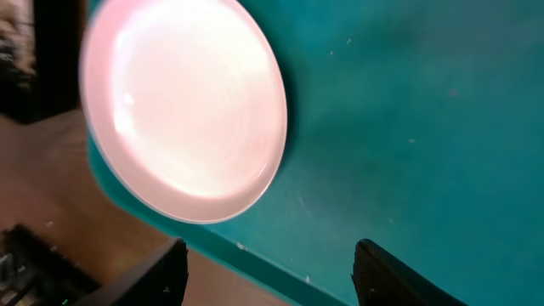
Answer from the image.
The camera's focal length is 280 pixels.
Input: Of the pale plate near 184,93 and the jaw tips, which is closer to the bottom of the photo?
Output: The jaw tips are nearer the bottom of the photo than the pale plate near 184,93.
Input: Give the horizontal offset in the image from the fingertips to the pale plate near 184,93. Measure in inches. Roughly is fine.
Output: 3 inches to the left to line up with the pale plate near 184,93.
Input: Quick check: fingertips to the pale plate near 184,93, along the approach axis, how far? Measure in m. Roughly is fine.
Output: The pale plate near 184,93: 0.15 metres.
